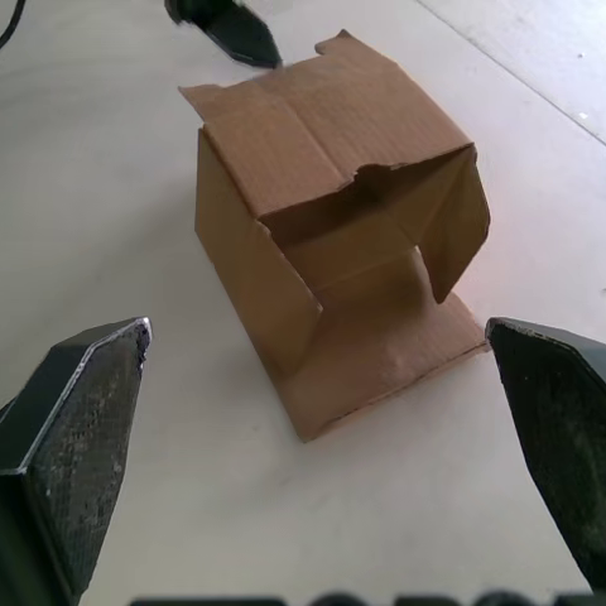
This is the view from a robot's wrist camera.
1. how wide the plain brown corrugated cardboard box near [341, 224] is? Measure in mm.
~119mm
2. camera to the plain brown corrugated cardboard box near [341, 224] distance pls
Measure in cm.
~24.8cm
